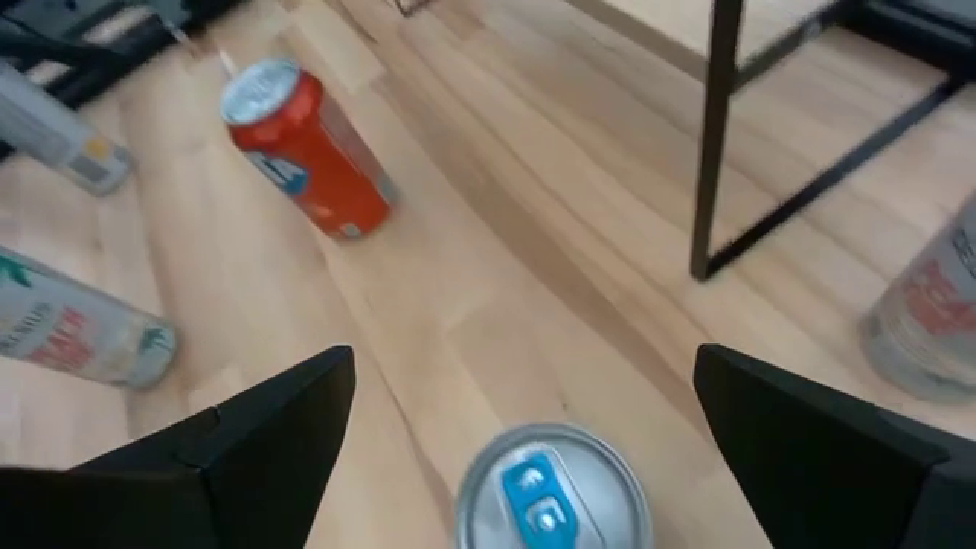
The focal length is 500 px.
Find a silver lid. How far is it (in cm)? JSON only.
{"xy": [255, 93], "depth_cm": 28.3}
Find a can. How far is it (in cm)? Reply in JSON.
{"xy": [551, 494], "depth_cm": 12.7}
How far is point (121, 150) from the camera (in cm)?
50.9
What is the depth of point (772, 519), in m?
0.084
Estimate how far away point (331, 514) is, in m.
0.284
